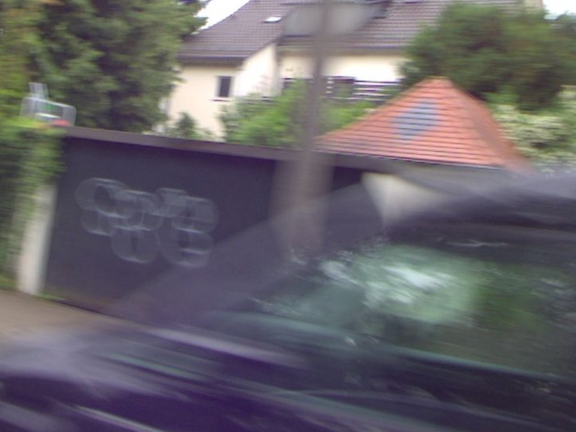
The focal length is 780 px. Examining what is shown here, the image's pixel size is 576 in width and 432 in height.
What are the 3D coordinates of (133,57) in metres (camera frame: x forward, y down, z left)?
(20.87, -4.14, 4.24)

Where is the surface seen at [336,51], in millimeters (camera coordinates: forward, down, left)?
(8398, -1673, -490)

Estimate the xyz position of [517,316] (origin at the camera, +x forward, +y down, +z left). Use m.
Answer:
(1.95, 0.23, -0.54)

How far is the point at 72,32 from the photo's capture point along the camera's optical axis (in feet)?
64.8

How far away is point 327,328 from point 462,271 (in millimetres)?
1397

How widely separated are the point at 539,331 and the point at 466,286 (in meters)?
0.21

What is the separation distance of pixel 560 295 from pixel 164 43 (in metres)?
22.3

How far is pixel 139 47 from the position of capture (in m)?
21.0

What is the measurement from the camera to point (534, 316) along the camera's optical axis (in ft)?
6.38

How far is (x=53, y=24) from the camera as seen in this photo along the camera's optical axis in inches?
890

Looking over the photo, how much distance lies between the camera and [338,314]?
11.6 ft

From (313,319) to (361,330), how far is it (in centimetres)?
26

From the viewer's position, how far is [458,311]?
1.97m

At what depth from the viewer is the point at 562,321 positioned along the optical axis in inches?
76.0

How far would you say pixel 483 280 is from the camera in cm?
195

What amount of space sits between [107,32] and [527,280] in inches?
772

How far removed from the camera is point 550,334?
6.21 feet
